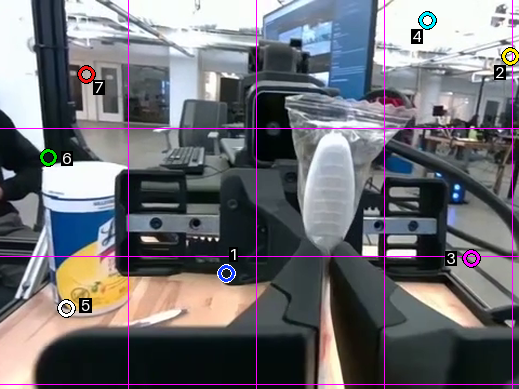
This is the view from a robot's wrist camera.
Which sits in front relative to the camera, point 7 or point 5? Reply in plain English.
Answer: Point 5 is in front.
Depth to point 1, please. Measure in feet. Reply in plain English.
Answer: 0.6 feet from the camera.
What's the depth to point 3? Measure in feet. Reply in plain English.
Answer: Estimated at 9.5 feet.
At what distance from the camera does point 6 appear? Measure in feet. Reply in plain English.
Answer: Estimated at 2.0 feet.
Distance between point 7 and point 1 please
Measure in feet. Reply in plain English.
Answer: I'd say 20.2 feet.
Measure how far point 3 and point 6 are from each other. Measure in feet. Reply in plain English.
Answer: ~10.6 feet
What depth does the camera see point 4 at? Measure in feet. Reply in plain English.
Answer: Point 4 sits about 17.0 feet away.
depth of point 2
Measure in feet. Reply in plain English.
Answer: Approximately 16.5 feet.
